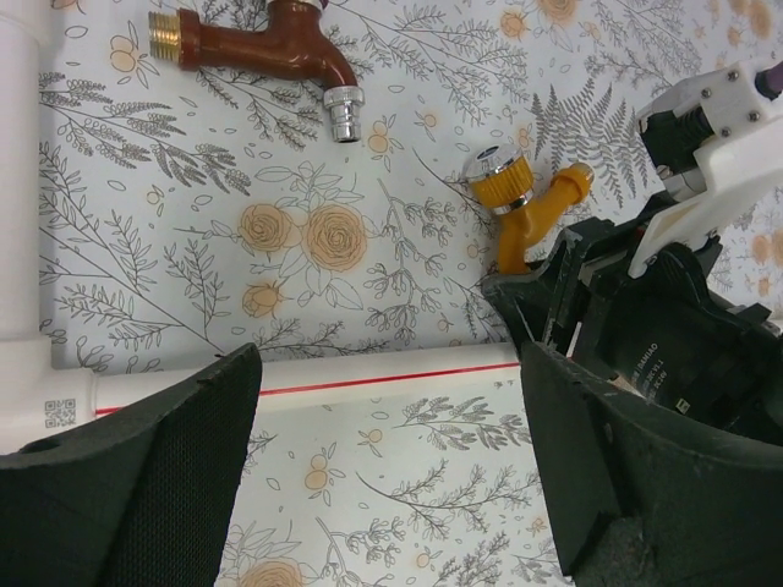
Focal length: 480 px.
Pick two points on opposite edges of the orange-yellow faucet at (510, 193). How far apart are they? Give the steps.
Physical span ≈ 7.2 cm
Endpoints: (469, 162), (552, 226)
Span in pixels = √((552 − 469)² + (226 − 162)²) = 105 px
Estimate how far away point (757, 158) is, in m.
0.173
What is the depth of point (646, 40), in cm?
40.9
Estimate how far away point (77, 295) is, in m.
0.221
